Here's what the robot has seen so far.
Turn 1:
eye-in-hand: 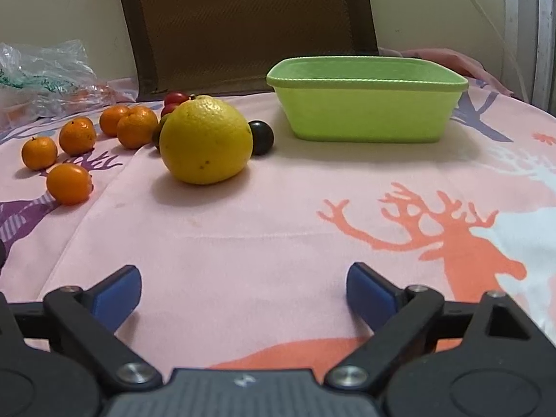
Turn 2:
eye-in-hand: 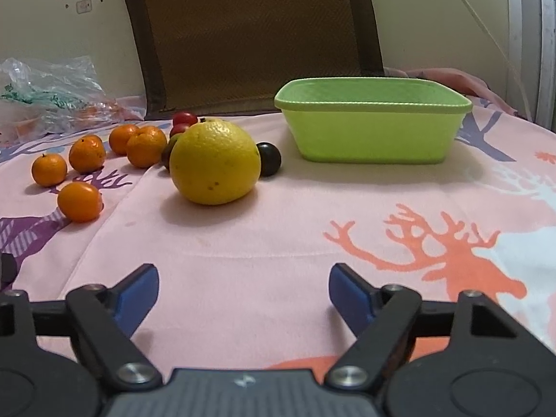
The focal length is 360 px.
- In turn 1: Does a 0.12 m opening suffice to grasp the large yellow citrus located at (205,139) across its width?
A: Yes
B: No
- A: Yes
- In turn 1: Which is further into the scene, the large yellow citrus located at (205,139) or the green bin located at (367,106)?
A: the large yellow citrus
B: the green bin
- B: the green bin
